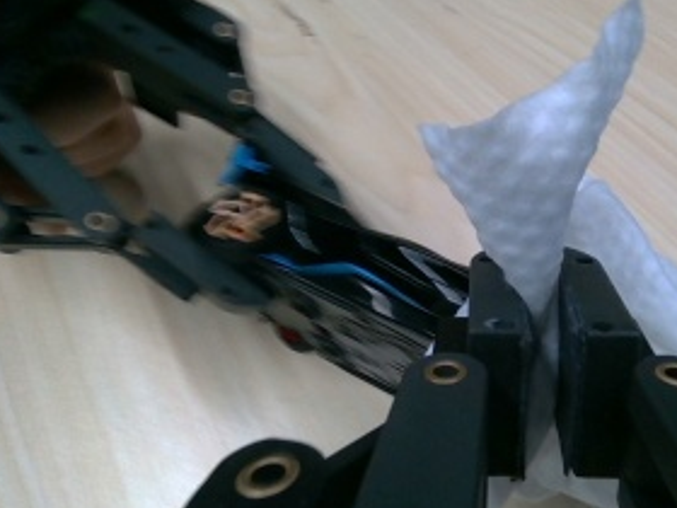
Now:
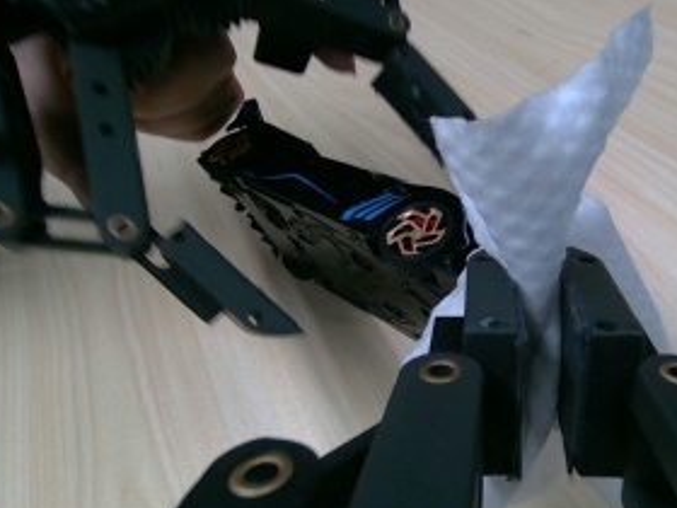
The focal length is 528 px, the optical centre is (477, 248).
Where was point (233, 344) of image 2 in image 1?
[111, 328]
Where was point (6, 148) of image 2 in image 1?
moved
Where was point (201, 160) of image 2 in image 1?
moved
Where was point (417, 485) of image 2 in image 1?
on the gripper
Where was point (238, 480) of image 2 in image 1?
on the gripper
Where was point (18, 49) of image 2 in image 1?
out of view
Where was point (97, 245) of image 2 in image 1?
moved
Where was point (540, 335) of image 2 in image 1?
moved
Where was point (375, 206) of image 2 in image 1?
moved
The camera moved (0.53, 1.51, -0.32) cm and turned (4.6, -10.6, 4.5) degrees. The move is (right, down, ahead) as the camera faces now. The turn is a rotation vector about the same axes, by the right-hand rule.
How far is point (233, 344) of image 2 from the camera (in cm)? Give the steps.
In image 1: (111, 328)
Lens distortion: small
With the camera's turn undone = (111, 328) rotated by (-4.6, 10.6, -4.5) degrees = (244, 384)
Parallax in y = 384 - 344 = 40 px
Pixels from centre = 384 - 248 = 136 px
Depth = (focal length * move down - pixels from centre * move ahead) / parallax = (528 * 1.51 - 136 * (-0.32)) / 40 = (797.28 - (-43.52)) / 40 = 840.8 / 40 = 21.0 cm
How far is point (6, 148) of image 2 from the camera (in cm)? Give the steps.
In image 1: it moved, so can't triangulate
Estimated depth ~ 11.9 cm
